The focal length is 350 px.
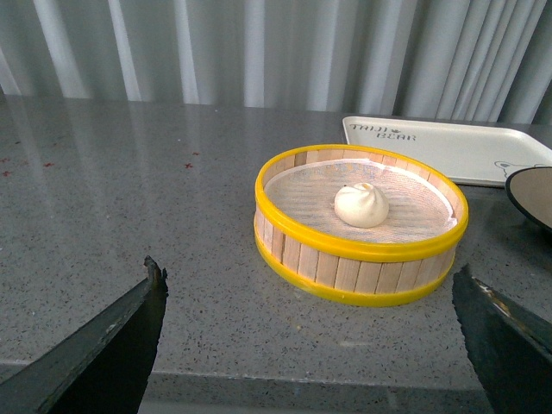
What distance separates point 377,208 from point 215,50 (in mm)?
586

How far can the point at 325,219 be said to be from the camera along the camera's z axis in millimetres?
367

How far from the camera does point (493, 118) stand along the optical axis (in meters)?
0.796

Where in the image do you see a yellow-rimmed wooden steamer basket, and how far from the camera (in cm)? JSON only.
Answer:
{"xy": [345, 274], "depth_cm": 28.5}

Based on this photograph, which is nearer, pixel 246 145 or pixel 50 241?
pixel 50 241

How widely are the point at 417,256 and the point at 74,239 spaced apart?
33.8cm

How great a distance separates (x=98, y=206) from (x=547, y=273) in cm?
50.8

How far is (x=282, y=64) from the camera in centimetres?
76.2

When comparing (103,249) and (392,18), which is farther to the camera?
(392,18)

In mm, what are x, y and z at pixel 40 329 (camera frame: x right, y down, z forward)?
(-184, 92, 267)

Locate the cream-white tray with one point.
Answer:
[448,147]

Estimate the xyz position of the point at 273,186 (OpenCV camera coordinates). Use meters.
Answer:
(-0.002, -0.030, 0.395)

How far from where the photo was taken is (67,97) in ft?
2.642

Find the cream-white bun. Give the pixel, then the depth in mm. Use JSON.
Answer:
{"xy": [362, 204], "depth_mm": 346}

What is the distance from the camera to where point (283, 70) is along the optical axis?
770 millimetres

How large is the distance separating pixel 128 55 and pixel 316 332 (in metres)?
0.730

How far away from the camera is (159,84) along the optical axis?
80.4 centimetres

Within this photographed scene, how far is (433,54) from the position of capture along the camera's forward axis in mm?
713

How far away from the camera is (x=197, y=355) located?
25.4 cm

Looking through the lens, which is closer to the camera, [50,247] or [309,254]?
[309,254]
